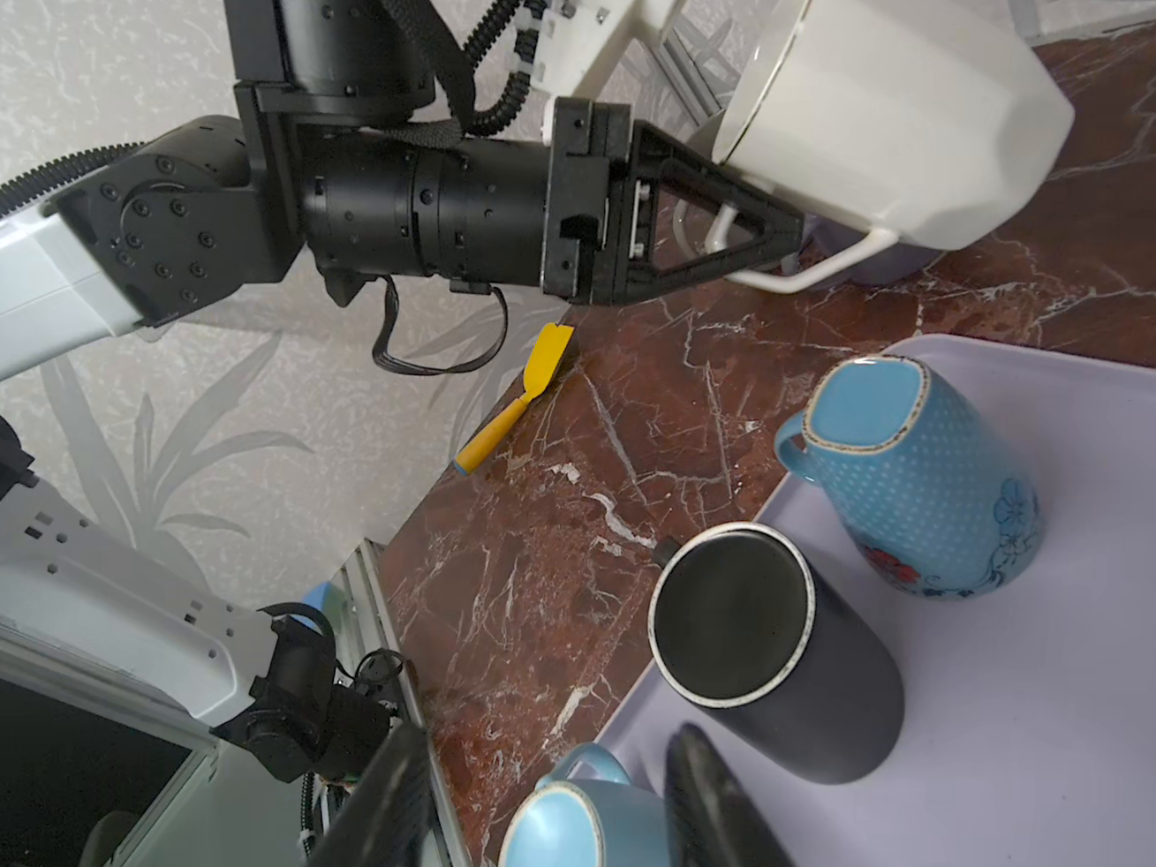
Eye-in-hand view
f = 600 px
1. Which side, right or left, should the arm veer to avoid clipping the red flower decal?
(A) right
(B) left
B
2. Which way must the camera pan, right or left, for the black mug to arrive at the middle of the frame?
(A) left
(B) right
B
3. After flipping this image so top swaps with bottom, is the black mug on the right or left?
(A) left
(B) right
B
